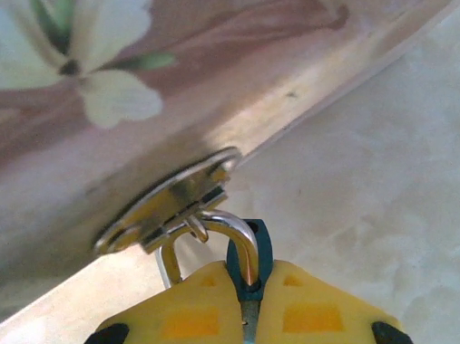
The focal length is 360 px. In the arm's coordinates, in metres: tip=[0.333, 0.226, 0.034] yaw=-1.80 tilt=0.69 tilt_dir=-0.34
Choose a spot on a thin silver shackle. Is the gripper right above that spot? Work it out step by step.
Thin silver shackle: at (238, 237)
Spot straight below the gripper: (234, 274)
Error right in the picture ≈ -0.003 m
Error up in the picture ≈ 0.012 m
Picture right, in the arm's axes = (cos(yaw), sin(yaw)) = (cos(-1.80), sin(-1.80)) = (-0.227, -0.974)
Picture up, in the arm's axes = (-sin(yaw), cos(yaw)) = (0.974, -0.227)
Move = error right × picture right + error up × picture up = -0.003 × (-0.227, -0.974) + 0.012 × (0.974, -0.227) = (0.012, 0.000) m
Target = tip + move = (0.333, 0.226) + (0.012, 0.000) = (0.345, 0.226) m
Distance to move = √(0.012² + 0.000²) = 0.012 m
Lined up (within 0.02 m)? 0.012 < 0.02, so yes
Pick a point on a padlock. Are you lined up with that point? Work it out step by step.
Padlock: at (261, 248)
Spot straight below the gripper: (234, 274)
Error right in the picture ≈ 0.004 m
Error up in the picture ≈ 0.009 m
Picture right, in the arm's axes = (cos(yaw), sin(yaw)) = (cos(-1.80), sin(-1.80)) = (-0.227, -0.974)
Picture up, in the arm's axes = (-sin(yaw), cos(yaw)) = (0.974, -0.227)
Move = error right × picture right + error up × picture up = 0.004 × (-0.227, -0.974) + 0.009 × (0.974, -0.227) = (0.008, -0.006) m
Target = tip + move = (0.333, 0.226) + (0.008, -0.006) = (0.341, 0.220) m
Distance to move = √(0.008² + (-0.006)²) = 0.010 m
Lined up (within 0.02 m)? 0.010 < 0.02, so yes
